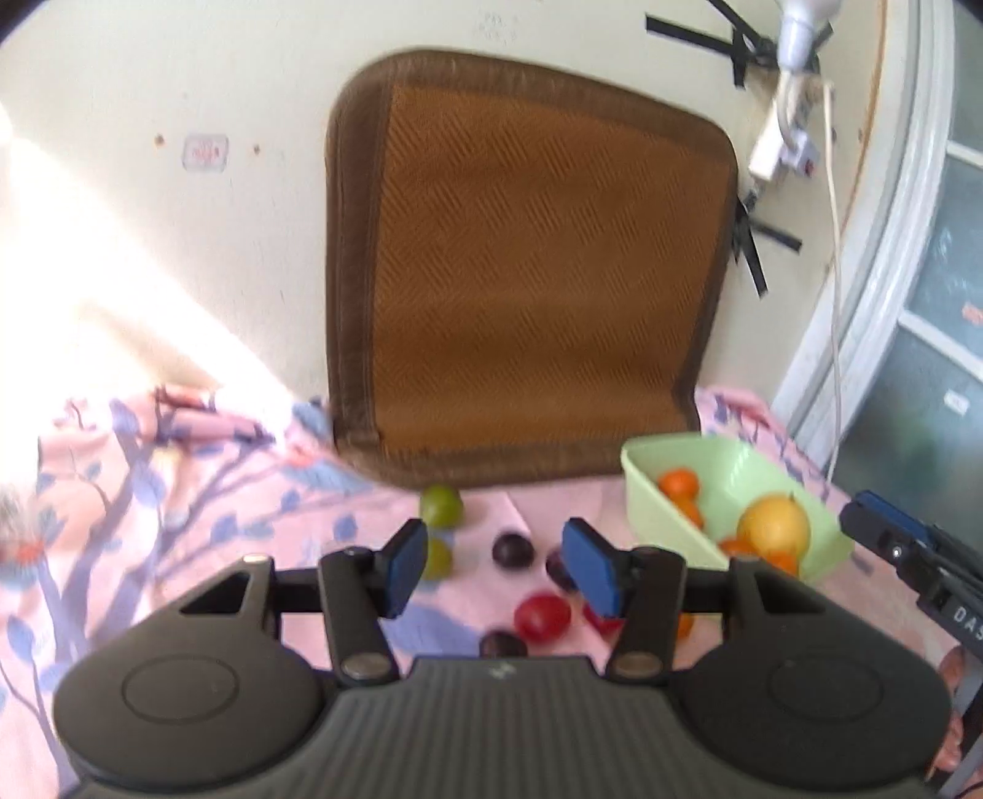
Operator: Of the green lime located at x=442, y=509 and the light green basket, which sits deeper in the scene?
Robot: The light green basket.
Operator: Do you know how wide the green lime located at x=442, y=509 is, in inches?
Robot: 1.1 in.
